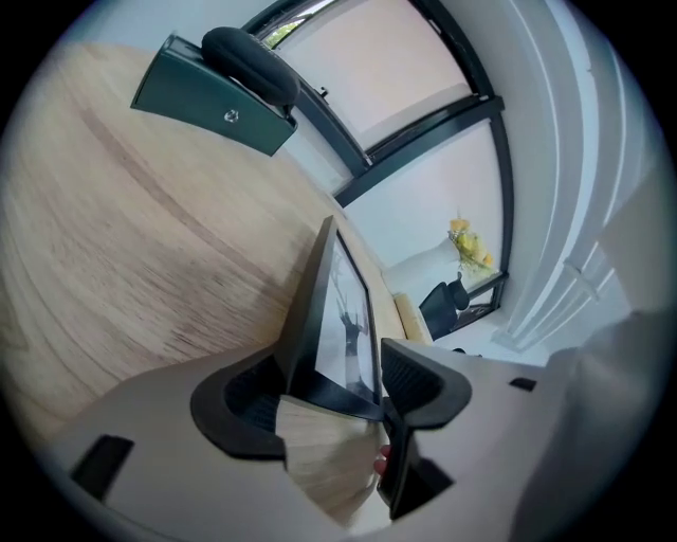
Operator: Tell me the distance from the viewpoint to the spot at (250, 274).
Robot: 115 mm.
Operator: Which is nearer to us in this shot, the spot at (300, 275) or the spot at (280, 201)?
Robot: The spot at (300, 275).
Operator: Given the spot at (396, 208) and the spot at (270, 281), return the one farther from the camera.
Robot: The spot at (396, 208).
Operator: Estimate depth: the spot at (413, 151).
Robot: 583 mm.
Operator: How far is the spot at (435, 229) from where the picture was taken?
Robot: 942 mm.
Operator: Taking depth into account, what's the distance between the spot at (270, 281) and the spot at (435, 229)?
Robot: 1112 mm.
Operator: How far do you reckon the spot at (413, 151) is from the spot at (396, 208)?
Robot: 314 mm.
